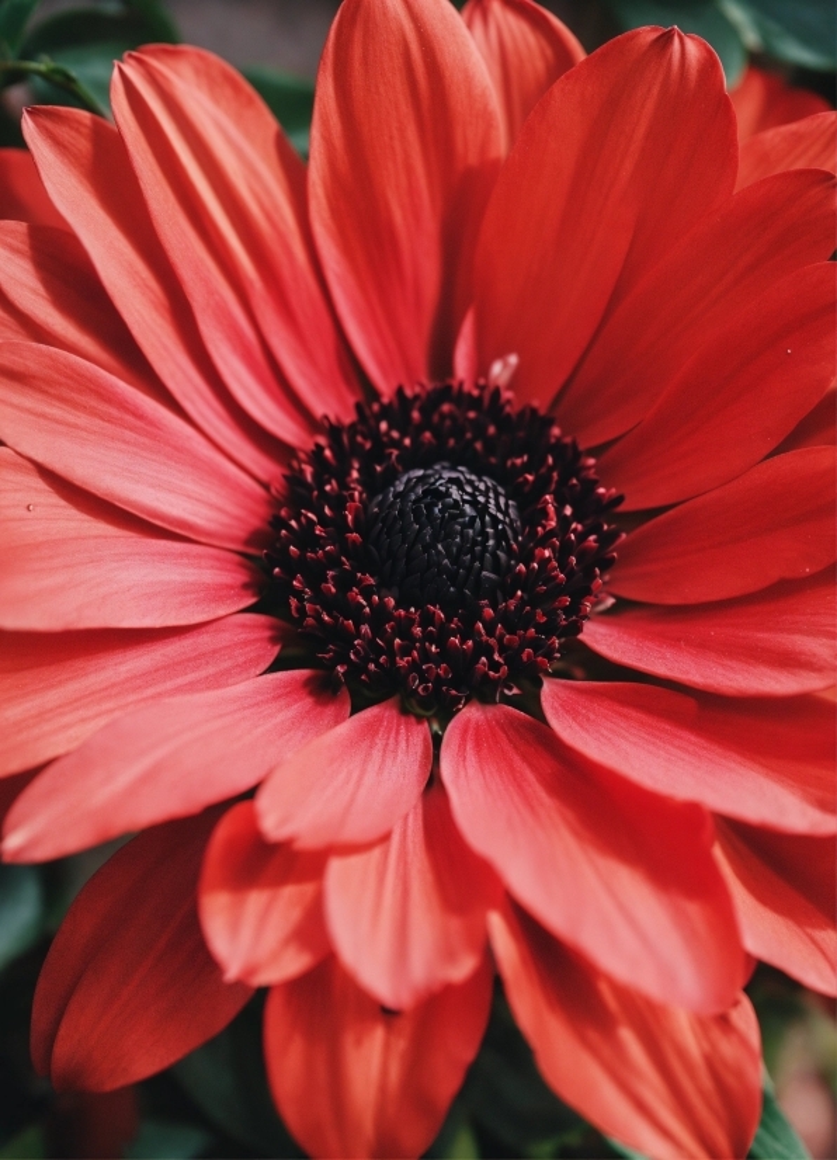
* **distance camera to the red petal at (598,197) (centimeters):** 12.5
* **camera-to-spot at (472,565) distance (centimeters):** 12.8
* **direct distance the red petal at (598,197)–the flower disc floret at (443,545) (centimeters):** 2.7
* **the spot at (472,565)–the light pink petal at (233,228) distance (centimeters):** 3.0
